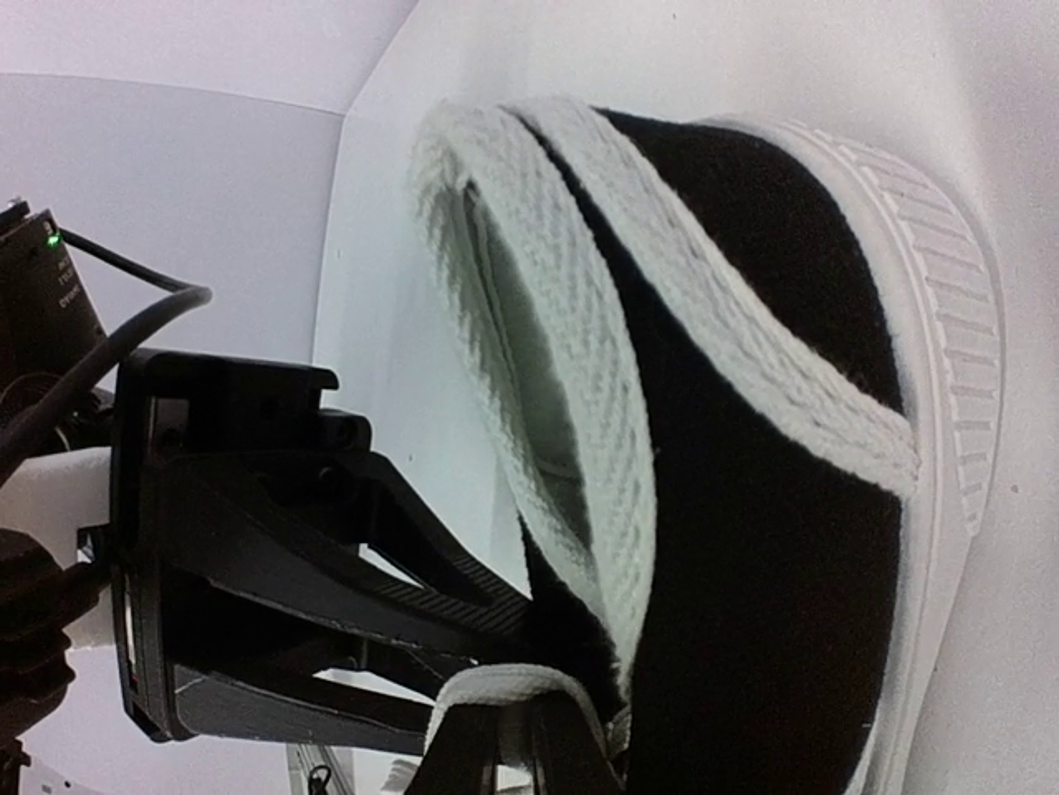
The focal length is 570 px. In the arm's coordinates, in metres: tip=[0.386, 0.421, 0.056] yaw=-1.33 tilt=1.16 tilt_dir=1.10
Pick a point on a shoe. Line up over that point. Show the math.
Shoe: pixel (730, 323)
Spot straight below the gripper: (727, 633)
Error right in the image ≈ 0.058 m
Error up in the image ≈ 0.049 m
Image right, in the arm's axes = (cos(yaw), sin(yaw)) = (cos(-1.33), sin(-1.33)) = (0.238, -0.971)
Image up, in the arm's axes = (-sin(yaw), cos(yaw)) = (0.971, 0.238)
Move = error right × image right + error up × image up = 0.058 × (0.238, -0.971) + 0.049 × (0.971, 0.238) = (0.061, -0.045) m
New position = tip + move = (0.386, 0.421) + (0.061, -0.045) = (0.447, 0.376) m
Distance to move = √(0.061² + (-0.045)²) = 0.076 m
Lined up already (within 0.02 m)? 0.076 ≥ 0.02, so no
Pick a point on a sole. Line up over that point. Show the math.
Sole: pixel (932, 269)
Spot straight below the gripper: (727, 633)
Error right in the image ≈ 0.068 m
Error up in the image ≈ 0.060 m
Image right, in the arm's axes = (cos(yaw), sin(yaw)) = (cos(-1.33), sin(-1.33)) = (0.238, -0.971)
Image up, in the arm's axes = (-sin(yaw), cos(yaw)) = (0.971, 0.238)
Move = error right × image right + error up × image up = 0.068 × (0.238, -0.971) + 0.060 × (0.971, 0.238) = (0.074, -0.052) m
New position = tip + move = (0.386, 0.421) + (0.074, -0.052) = (0.460, 0.369) m
Distance to move = √(0.074² + (-0.052)²) = 0.090 m
Lined up already (within 0.02 m)? 0.090 ≥ 0.02, so no
